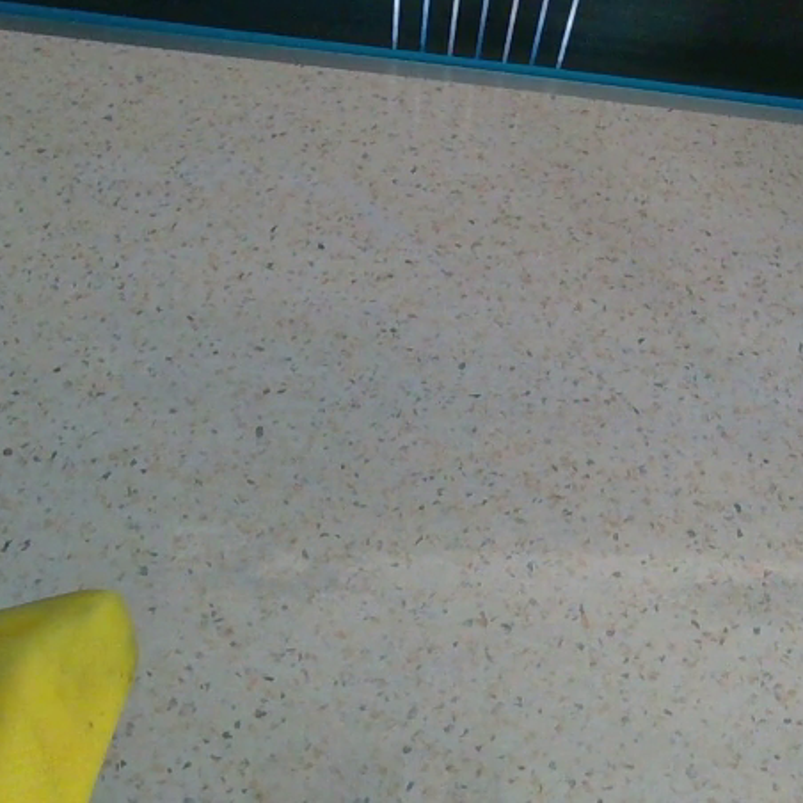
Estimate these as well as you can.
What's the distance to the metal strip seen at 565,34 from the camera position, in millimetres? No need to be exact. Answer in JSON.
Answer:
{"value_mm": 447}
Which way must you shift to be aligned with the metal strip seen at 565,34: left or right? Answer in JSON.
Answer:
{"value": "right"}
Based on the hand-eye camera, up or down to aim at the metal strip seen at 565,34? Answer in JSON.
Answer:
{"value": "up"}
